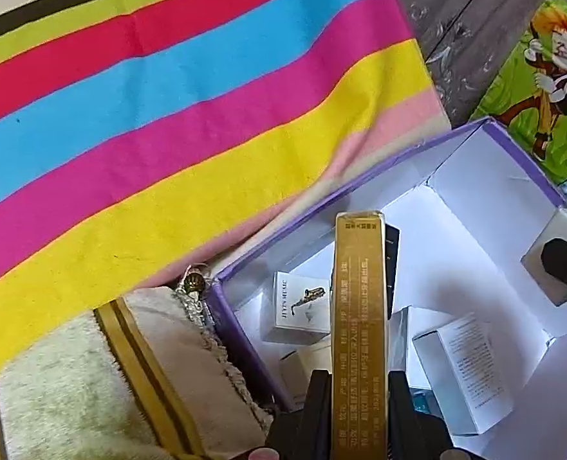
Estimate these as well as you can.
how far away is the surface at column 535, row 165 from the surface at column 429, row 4 Roughly 74.7 centimetres
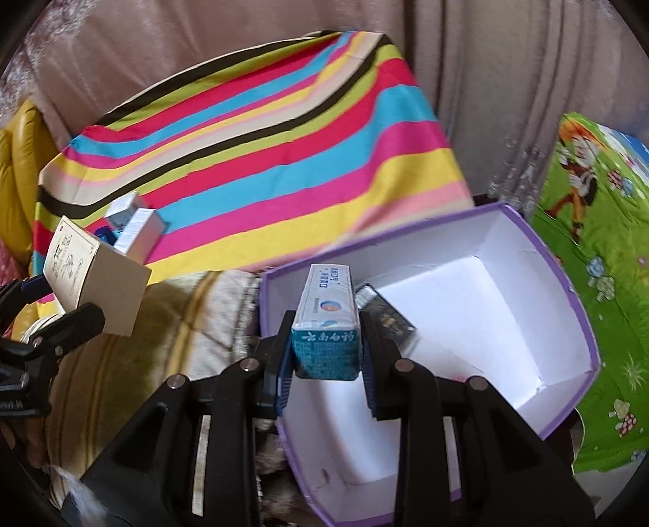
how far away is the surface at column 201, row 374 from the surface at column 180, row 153 Roughly 45.4 centimetres
